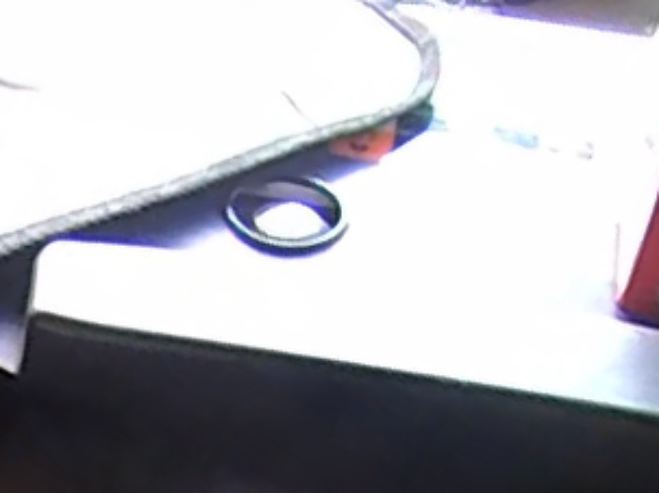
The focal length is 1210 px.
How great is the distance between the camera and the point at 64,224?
0.450 meters

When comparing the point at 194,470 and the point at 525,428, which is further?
the point at 194,470

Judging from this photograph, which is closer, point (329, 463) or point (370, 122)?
point (329, 463)

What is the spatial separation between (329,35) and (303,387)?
0.327 meters

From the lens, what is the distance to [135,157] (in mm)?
840

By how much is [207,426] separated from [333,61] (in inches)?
12.00

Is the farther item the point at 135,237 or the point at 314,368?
the point at 135,237

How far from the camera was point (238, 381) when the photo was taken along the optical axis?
41.6 cm

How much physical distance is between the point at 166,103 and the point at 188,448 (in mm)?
426

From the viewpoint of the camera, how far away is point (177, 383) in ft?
1.398

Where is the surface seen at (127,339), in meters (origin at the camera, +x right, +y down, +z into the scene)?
(-0.067, 0.031, 0.402)

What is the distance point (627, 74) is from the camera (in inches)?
25.45

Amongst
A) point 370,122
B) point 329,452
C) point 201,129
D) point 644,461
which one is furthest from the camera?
point 201,129

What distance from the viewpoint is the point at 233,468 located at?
440 mm

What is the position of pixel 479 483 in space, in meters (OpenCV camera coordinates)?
(0.050, 0.079, 0.410)

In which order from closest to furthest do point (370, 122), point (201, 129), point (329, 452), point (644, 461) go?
point (644, 461)
point (329, 452)
point (370, 122)
point (201, 129)

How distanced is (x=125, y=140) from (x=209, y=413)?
451 millimetres

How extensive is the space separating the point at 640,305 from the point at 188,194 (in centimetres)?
18.0

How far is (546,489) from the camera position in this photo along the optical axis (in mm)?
403

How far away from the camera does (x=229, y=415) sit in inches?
16.85

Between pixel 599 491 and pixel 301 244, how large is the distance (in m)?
0.157

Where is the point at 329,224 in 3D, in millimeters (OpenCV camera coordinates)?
(0, -9, 499)

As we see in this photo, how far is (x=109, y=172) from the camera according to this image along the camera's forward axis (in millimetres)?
857
